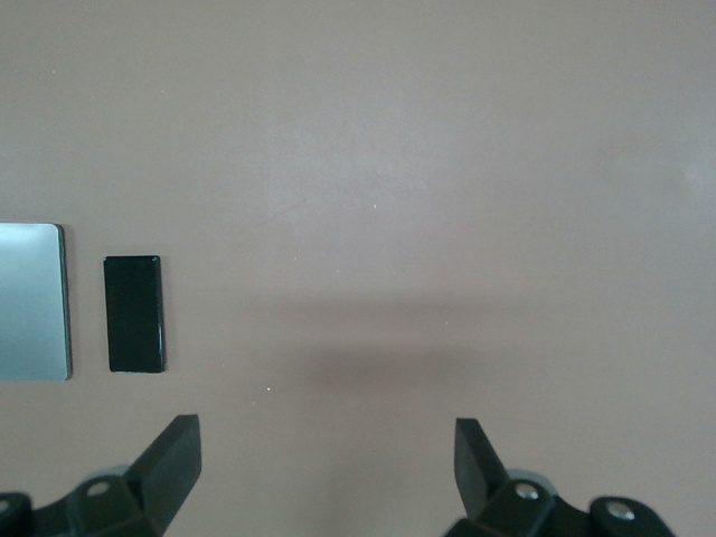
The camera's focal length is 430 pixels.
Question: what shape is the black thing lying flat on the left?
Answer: a thin upright rectangle

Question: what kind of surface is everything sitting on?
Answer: a plain, smooth beige-grey surface

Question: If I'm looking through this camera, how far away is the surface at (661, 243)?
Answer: Roughly 22.2 inches.

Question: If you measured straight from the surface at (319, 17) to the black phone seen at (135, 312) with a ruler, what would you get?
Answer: The distance is about 17.6 inches.

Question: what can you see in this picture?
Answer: a silver flat device cut off by the left edge, a black phone-like slab next to it, and two dark gripper fingers at the bottom.

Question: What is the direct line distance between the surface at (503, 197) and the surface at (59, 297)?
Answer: My estimate is 23.5 inches.

